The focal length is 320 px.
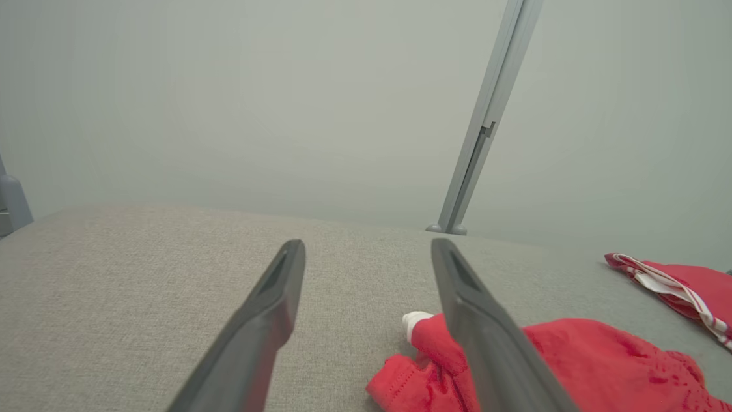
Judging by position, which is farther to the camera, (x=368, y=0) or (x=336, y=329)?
(x=368, y=0)

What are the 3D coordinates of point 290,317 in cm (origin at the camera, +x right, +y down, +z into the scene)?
(-2.0, 2.9, 8.2)

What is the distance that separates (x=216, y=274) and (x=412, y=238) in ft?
0.808

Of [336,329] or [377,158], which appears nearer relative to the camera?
[336,329]

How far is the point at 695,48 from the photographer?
2.097ft

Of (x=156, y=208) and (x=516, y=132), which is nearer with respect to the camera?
(x=156, y=208)

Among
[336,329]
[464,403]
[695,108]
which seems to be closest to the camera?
[464,403]

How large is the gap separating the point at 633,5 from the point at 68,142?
3.737 ft

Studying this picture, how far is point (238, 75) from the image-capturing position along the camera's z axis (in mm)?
608

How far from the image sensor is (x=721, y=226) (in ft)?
2.797

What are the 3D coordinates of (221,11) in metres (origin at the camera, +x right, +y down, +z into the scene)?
(-0.246, -0.332, 0.561)

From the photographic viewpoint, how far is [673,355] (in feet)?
0.738

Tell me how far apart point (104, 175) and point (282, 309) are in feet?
2.582

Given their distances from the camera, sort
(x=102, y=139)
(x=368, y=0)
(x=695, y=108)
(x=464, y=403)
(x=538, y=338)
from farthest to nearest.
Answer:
(x=695, y=108) > (x=102, y=139) > (x=368, y=0) > (x=538, y=338) > (x=464, y=403)

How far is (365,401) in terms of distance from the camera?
0.208m

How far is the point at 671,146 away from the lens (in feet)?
2.412

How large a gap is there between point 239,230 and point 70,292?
6.49 inches

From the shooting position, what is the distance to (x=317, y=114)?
64.9cm

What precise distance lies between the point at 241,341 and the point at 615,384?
8.96 inches

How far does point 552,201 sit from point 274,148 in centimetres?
67.5

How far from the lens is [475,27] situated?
60.4 cm

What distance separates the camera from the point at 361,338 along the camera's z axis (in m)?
0.256

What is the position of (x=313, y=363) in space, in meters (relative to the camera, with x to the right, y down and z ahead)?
(-0.039, 0.116, 0.229)
